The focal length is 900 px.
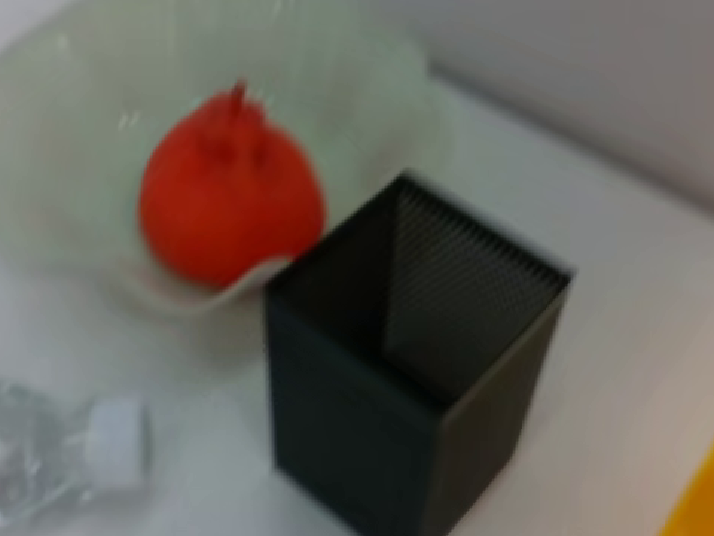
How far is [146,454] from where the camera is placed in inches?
13.09

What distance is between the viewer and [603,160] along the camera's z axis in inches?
19.32

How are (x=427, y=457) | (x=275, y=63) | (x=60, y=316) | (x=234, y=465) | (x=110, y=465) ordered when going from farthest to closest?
(x=275, y=63) > (x=60, y=316) > (x=234, y=465) > (x=110, y=465) > (x=427, y=457)

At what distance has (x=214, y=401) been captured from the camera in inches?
15.08

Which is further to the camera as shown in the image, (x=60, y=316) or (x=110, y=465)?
(x=60, y=316)

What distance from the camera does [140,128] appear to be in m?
0.48

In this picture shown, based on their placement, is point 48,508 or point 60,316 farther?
point 60,316

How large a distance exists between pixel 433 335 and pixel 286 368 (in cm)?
7.9

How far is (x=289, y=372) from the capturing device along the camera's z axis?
0.982 feet

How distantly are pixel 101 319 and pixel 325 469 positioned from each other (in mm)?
142

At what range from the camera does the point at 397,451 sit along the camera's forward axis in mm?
280

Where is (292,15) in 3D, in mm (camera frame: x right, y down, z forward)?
(-34, -135, 489)

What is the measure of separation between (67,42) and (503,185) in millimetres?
232

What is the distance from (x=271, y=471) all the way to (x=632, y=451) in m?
0.15

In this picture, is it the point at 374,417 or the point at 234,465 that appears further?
the point at 234,465

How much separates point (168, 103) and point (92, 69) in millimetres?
42

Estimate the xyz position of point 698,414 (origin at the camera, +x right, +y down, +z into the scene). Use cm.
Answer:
(14.7, 6.3, 38.5)

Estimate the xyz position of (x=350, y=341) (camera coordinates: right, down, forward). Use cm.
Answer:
(-0.3, 2.9, 35.4)

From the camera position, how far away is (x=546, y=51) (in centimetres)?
47.3

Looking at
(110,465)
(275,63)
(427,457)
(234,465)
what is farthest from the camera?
(275,63)

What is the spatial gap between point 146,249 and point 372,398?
0.619 ft

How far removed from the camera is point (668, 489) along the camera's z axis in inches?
14.24

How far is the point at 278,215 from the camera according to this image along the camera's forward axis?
1.297ft
